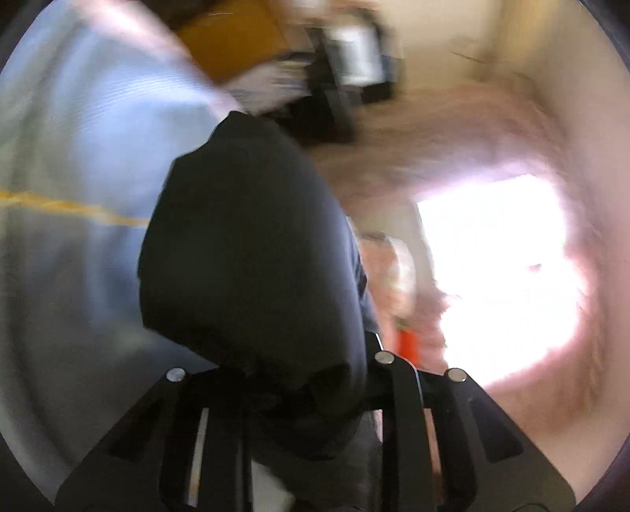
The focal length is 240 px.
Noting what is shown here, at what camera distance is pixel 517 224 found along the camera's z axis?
4.149 ft

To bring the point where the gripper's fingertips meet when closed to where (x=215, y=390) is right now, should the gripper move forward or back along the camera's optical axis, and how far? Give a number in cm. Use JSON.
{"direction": "back", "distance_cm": 6.6}

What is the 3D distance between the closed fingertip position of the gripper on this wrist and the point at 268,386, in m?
0.065

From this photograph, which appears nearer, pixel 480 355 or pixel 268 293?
pixel 268 293

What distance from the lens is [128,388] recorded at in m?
0.064

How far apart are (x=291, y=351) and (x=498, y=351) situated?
1.754 m

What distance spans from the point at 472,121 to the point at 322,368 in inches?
75.39

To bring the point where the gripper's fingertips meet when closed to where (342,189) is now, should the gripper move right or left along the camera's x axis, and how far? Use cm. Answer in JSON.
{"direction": "right", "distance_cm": 17.0}

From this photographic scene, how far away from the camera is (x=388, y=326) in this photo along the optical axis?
107.7 cm

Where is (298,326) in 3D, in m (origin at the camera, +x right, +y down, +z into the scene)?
(-0.004, 0.020, 0.062)

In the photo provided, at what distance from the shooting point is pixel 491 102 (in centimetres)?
122.5

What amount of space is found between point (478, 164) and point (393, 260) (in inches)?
36.31

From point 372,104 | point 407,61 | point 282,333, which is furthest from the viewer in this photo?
point 372,104

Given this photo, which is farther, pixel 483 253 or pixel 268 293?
pixel 483 253

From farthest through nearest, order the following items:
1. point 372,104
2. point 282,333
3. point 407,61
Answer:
point 372,104
point 407,61
point 282,333

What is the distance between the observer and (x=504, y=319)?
1.164m

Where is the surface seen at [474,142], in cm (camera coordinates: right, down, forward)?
(108.2, -73.5, 126.3)

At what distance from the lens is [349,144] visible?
1482mm

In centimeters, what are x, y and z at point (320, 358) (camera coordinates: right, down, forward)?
(0.2, 3.0, 6.2)

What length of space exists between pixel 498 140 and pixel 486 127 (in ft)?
0.412

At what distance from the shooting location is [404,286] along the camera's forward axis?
1.103 m

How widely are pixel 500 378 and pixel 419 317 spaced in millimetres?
817

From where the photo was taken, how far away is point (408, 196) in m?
1.401

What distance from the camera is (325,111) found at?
1.355 metres

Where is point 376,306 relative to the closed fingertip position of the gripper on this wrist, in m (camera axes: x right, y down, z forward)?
(0.289, 0.222, 0.955)

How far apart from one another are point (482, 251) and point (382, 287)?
86.9 cm

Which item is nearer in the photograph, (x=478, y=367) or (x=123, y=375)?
(x=123, y=375)
